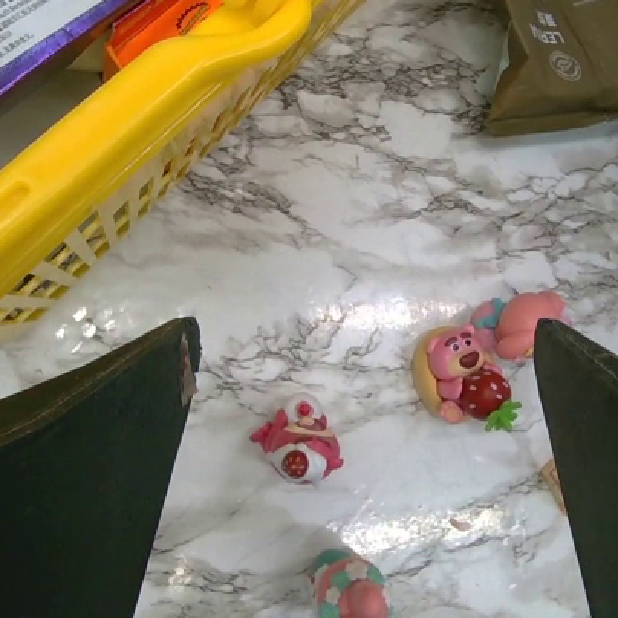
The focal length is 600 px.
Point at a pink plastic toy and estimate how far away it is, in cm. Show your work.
Location: (299, 442)
Endpoints: (274, 467), (326, 424)
Size in the image = sqrt((326 - 274)^2 + (467 - 424)^2) = 67 px
True size: about 3.6 cm
Distance from the camera = focal length * true size / size in the image = 600 * 3.6 / 67 = 32.2 cm
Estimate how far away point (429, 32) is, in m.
0.453
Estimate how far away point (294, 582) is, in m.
0.343
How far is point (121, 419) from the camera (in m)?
0.107
